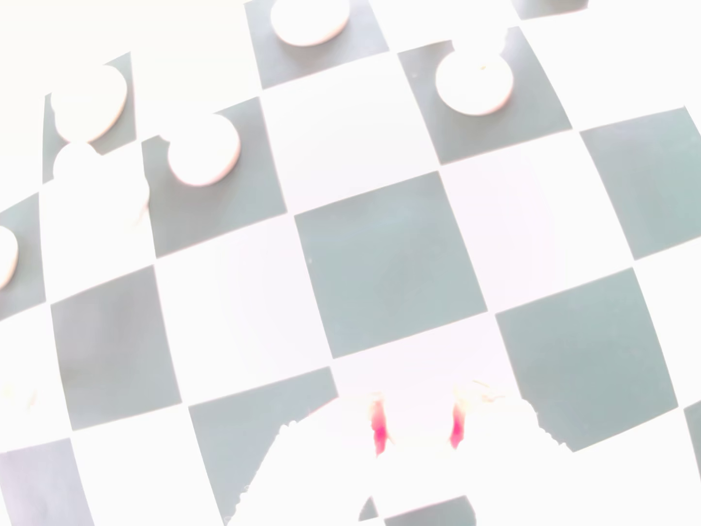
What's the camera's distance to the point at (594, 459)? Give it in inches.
Its depth is about 4.7 in.
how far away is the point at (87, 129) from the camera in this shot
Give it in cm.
Around 15.9 cm.
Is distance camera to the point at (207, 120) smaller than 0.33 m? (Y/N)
Y.
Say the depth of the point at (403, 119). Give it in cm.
Depth: 14.9 cm.
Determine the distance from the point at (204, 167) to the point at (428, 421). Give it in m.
approx 0.083 m
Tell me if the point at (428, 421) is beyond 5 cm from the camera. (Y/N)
Y.
